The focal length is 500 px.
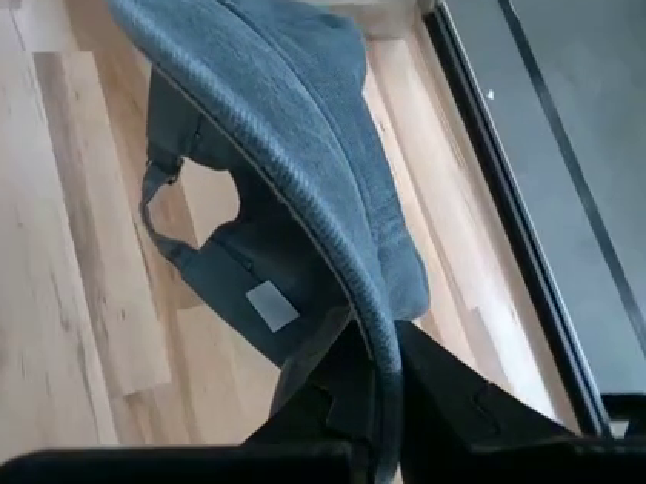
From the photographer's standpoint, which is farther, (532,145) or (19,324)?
(532,145)

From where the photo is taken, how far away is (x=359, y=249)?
0.088 m

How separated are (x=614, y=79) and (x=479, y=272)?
2.110 metres

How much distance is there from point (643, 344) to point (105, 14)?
1.910 m

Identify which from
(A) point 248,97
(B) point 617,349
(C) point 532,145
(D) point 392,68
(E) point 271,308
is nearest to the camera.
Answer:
(A) point 248,97

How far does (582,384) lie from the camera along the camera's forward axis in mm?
486

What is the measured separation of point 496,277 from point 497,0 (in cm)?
196.2

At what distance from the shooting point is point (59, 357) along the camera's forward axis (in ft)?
1.138

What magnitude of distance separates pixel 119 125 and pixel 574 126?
1.960 meters

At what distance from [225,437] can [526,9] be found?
229.3 centimetres

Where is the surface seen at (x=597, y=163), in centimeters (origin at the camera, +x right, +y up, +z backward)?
(107.3, 30.6, -191.6)

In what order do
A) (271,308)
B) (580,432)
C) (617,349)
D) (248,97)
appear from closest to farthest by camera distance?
(248,97)
(271,308)
(580,432)
(617,349)

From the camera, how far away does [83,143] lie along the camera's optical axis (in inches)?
15.78

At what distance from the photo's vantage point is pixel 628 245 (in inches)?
71.75

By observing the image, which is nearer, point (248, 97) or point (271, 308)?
point (248, 97)

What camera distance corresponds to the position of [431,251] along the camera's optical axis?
19.39 inches

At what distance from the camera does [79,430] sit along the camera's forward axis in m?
0.336

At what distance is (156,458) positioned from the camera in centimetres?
3.4

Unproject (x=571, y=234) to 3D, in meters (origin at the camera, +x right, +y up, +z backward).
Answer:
(0.895, 0.027, -1.764)

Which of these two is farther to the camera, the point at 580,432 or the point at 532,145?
the point at 532,145

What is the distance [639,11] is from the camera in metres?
2.389

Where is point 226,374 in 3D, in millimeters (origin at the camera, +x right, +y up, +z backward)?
(-74, -102, -383)

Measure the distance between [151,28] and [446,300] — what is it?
433 mm
